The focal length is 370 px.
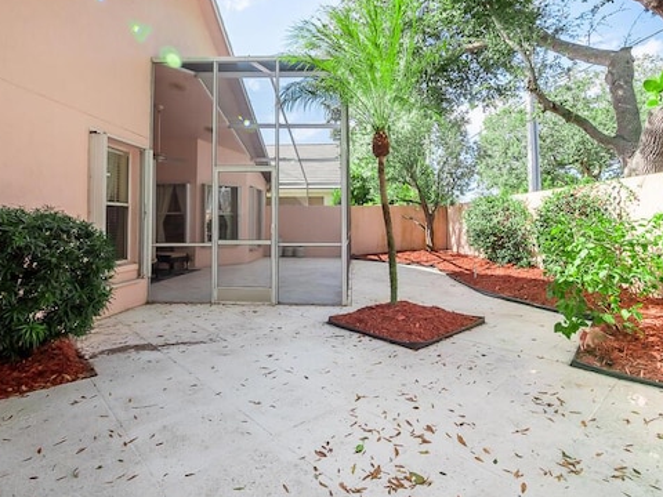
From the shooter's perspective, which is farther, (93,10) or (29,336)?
(93,10)

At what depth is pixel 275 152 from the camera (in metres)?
6.31

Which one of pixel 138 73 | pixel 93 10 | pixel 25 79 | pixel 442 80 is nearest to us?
pixel 25 79

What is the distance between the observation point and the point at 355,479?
2.15 metres

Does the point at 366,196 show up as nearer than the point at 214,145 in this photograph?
No

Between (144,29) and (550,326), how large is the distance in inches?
314

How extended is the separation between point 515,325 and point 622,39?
7031mm

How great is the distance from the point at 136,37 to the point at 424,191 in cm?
952

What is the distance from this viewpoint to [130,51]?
598 centimetres

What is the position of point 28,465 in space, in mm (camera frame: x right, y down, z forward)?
(-1747, 1248, 2363)

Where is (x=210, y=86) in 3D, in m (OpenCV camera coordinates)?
(-2.34, -3.21, 7.16)

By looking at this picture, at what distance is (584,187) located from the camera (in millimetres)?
6244

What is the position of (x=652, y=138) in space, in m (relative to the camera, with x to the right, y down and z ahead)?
(5.48, -1.88, 5.78)

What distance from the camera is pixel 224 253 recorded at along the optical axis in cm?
1085

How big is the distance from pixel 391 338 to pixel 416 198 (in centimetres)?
1130

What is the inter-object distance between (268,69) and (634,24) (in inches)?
287

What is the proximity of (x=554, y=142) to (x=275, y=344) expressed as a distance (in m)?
17.9

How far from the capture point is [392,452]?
2381mm

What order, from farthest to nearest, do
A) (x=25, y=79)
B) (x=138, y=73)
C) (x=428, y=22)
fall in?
(x=428, y=22), (x=138, y=73), (x=25, y=79)

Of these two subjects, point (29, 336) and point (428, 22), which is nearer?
point (29, 336)

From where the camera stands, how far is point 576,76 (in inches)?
379

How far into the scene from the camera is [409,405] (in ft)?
9.72

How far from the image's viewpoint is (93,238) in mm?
3889
